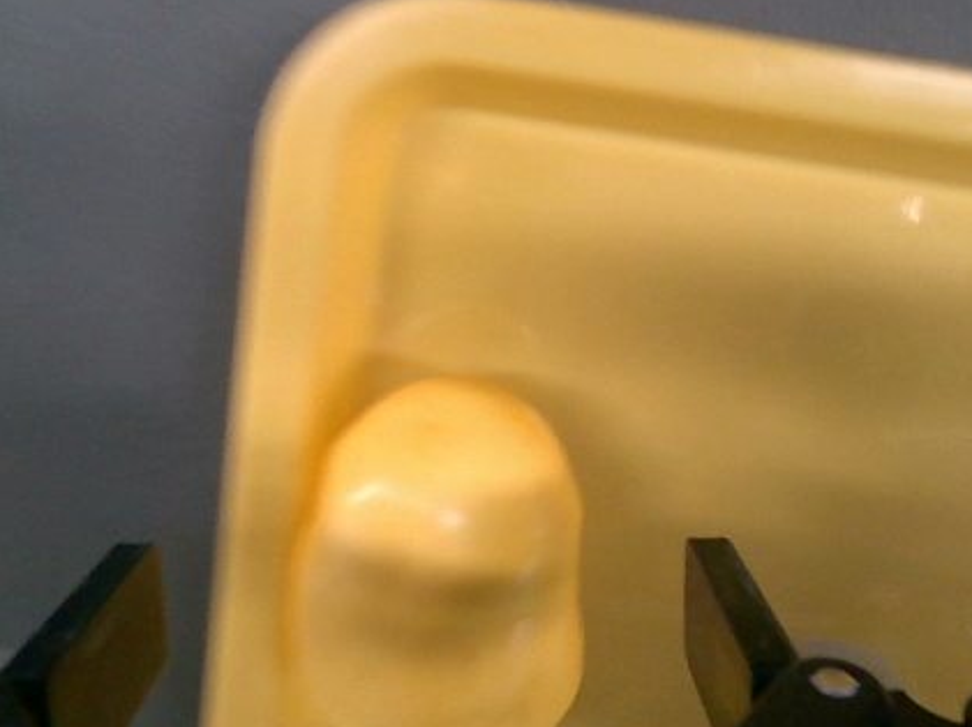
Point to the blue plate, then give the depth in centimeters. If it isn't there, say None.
None
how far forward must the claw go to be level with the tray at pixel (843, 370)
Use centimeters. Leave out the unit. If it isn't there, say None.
5.7
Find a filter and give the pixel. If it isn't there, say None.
None
